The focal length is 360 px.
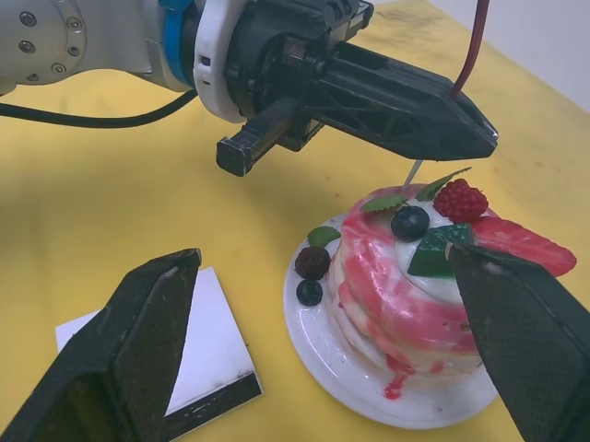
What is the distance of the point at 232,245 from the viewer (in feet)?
0.74

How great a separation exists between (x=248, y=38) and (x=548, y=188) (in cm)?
25.7

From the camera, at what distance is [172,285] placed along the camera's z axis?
0.08 meters

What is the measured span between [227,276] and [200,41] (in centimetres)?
12.5

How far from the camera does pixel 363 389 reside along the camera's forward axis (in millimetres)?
169

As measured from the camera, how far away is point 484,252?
3.43 inches

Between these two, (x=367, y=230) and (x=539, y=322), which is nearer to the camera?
(x=539, y=322)

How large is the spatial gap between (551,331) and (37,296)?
0.763 ft

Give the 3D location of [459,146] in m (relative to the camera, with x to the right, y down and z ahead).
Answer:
(0.065, -0.028, 0.142)

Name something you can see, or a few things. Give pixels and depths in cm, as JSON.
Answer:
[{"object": "cake", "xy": [406, 276], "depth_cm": 13.7}]

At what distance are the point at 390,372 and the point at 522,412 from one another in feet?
0.31

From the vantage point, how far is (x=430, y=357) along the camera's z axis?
140 millimetres

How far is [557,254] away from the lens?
128mm

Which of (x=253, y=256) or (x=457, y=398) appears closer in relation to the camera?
(x=457, y=398)

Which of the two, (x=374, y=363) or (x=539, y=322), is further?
(x=374, y=363)

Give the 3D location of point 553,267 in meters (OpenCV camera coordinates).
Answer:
(0.091, 0.017, 0.127)

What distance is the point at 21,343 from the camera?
185 millimetres

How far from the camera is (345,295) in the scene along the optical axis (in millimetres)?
160
